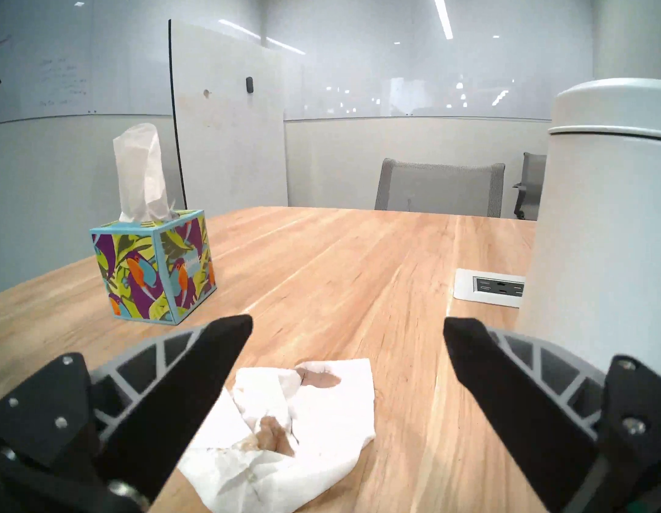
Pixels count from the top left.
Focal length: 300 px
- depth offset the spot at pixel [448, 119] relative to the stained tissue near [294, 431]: 2.1 m
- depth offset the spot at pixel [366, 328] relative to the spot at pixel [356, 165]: -2.5 m
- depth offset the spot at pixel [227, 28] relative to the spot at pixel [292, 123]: -0.7 m
